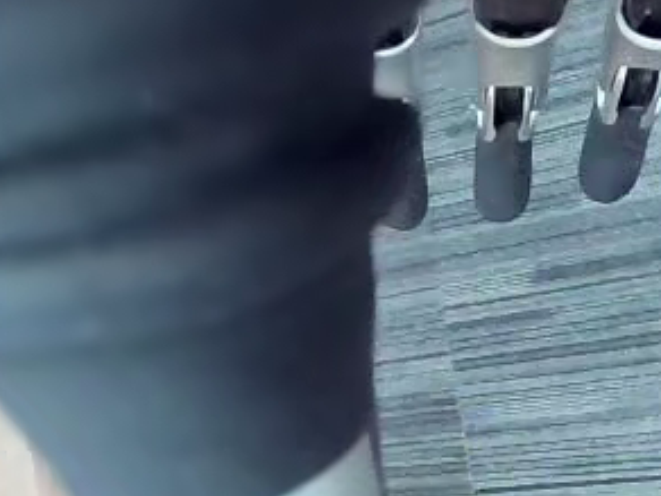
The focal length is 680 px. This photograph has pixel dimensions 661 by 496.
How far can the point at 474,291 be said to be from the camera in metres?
0.619

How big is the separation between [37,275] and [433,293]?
23.80 inches

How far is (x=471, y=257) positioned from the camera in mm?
621

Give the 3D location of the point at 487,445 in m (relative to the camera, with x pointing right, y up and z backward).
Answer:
(0.145, -0.182, -0.604)

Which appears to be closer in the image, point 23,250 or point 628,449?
point 23,250

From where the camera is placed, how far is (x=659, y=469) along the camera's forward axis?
0.533m

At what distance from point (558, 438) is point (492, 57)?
508 mm

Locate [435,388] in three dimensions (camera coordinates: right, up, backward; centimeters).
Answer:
(9.9, -13.2, -63.1)

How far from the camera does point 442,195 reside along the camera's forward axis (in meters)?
0.637

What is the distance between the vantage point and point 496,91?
151mm

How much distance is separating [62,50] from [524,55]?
4.58 inches

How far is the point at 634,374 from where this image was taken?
0.548 meters

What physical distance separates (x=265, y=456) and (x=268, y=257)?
1.4 cm

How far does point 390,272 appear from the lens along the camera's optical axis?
25.91 inches

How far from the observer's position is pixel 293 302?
4.9 cm

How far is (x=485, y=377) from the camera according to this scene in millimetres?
608

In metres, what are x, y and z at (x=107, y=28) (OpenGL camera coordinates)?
(-0.011, 0.011, -0.039)

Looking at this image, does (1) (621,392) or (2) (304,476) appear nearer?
(2) (304,476)

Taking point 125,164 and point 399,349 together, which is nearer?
point 125,164
